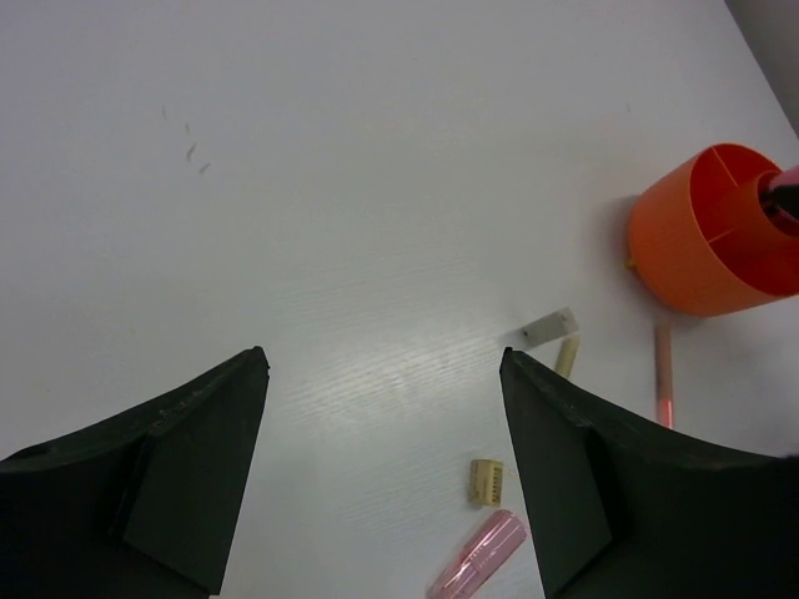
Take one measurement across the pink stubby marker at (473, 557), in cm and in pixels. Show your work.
Actual size ≈ 2.6 cm
Opposite edges: (463, 548), (491, 573)
Apparent size = √((491 − 463)² + (573 − 548)²) = 38 px
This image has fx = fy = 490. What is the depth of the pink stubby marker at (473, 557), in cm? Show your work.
Distance from the camera = focal length × actual size ÷ apparent size = 490 × 2.6 ÷ 38 = 33.5 cm
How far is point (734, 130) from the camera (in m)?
0.605
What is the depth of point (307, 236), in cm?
39.1
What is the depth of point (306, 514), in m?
0.331
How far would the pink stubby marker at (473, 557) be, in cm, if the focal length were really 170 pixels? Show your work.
Distance from the camera = focal length × actual size ÷ apparent size = 170 × 2.6 ÷ 38 = 11.6 cm
